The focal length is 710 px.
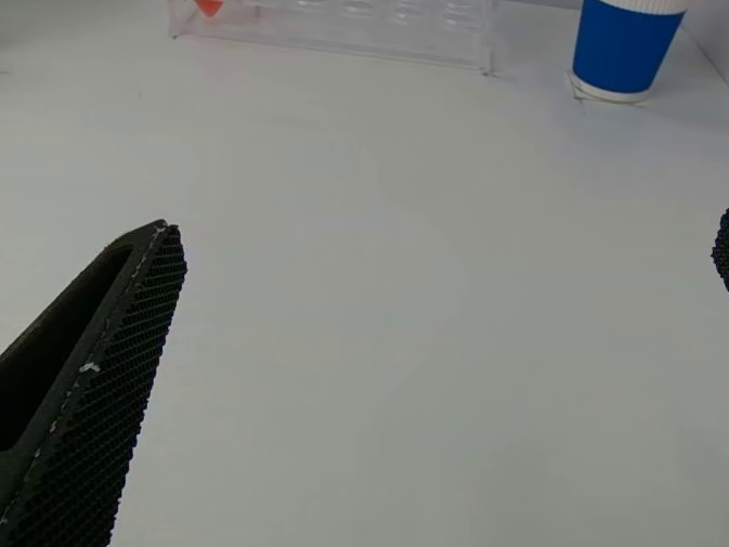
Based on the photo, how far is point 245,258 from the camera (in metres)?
0.331

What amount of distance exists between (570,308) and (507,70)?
260 millimetres

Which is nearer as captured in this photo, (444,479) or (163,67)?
(444,479)

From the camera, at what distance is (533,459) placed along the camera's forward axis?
0.255m

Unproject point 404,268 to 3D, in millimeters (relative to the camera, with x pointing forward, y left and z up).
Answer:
(335, -19, 3)

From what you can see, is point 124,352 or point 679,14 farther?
point 679,14

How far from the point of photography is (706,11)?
0.598 m

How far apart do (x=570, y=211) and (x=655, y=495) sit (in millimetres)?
177

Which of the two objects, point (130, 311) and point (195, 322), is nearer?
point (130, 311)

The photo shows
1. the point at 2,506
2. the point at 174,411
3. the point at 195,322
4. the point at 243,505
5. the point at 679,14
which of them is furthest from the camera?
the point at 679,14

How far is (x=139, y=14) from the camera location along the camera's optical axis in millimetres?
542

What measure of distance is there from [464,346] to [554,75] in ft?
1.010

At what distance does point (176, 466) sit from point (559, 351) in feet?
0.529

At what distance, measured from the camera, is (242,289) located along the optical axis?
0.314m

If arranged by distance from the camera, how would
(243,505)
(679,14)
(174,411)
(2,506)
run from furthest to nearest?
1. (679,14)
2. (174,411)
3. (243,505)
4. (2,506)

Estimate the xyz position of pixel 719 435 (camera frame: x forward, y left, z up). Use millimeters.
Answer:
(270, -139, -64)

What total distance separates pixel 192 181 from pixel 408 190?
0.115 metres

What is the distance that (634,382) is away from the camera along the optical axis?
28.8cm

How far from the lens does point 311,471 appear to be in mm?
245

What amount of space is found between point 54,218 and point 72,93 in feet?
0.425

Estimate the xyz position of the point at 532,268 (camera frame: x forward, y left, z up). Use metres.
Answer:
(0.343, -0.082, 0.003)

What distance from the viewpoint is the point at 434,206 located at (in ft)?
1.232

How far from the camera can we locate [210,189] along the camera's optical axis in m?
0.371
